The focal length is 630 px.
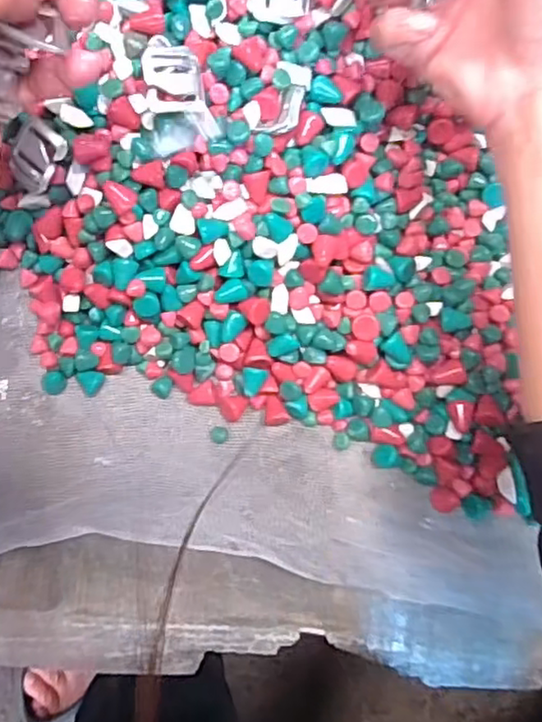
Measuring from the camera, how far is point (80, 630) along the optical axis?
0.358 meters

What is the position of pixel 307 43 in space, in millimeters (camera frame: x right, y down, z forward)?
(19, -162, 305)

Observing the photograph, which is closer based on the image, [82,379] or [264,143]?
[264,143]

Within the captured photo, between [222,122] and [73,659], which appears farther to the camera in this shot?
[73,659]

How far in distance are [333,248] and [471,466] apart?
149 millimetres

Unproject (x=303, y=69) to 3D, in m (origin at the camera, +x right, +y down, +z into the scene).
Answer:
(0.017, -0.152, 0.313)

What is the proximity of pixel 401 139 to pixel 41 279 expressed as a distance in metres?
0.216

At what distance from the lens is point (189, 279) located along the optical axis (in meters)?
0.327

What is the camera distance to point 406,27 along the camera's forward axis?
264 millimetres

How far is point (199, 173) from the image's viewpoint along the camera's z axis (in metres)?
0.315

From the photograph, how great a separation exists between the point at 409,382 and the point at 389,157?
4.94 inches

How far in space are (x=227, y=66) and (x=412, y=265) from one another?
0.147 m

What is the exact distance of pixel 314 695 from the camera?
1.759 ft

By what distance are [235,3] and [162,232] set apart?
4.87 inches

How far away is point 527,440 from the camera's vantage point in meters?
0.277

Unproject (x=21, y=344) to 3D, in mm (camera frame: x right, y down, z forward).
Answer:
(-141, -10, 340)

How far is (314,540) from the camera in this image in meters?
0.357

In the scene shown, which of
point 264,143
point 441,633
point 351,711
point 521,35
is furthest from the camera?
point 351,711

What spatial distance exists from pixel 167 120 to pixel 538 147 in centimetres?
16.8

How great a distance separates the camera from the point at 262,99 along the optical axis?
11.93 inches

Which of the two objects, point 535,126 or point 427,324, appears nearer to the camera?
point 535,126

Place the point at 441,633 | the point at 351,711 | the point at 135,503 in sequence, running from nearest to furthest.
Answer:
the point at 135,503 < the point at 441,633 < the point at 351,711

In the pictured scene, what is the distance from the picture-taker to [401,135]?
1.138ft
